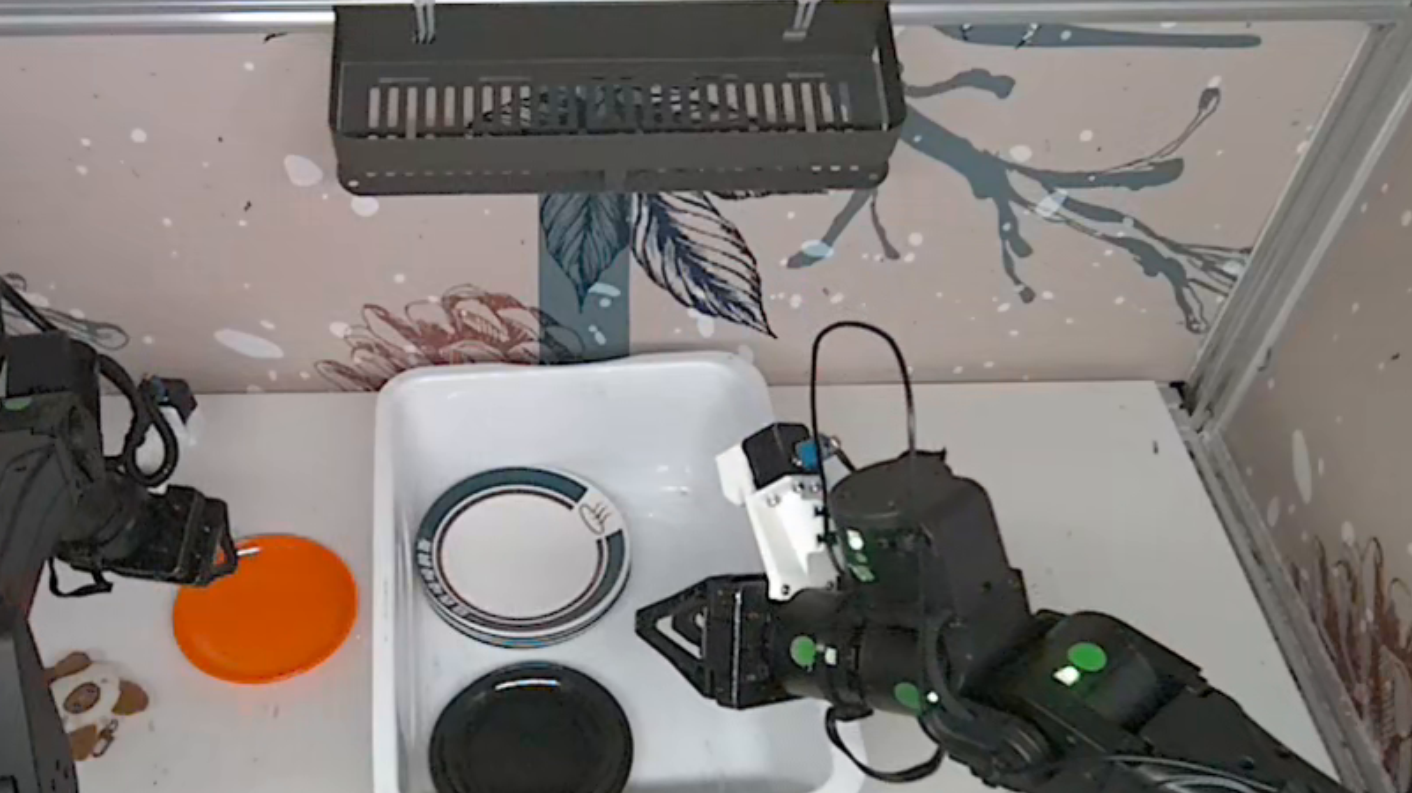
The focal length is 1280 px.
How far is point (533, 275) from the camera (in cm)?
117.3
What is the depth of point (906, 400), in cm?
53.7
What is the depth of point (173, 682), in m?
1.048
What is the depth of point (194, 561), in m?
0.918
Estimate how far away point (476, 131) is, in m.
1.065
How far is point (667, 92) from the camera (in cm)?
108.0
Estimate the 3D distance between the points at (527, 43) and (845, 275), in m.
0.389
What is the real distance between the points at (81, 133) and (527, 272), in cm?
39.8
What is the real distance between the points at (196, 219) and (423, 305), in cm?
21.7
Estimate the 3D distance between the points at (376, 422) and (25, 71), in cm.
39.3
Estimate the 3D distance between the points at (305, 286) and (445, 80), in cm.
29.0
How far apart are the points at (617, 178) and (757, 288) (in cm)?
32.5
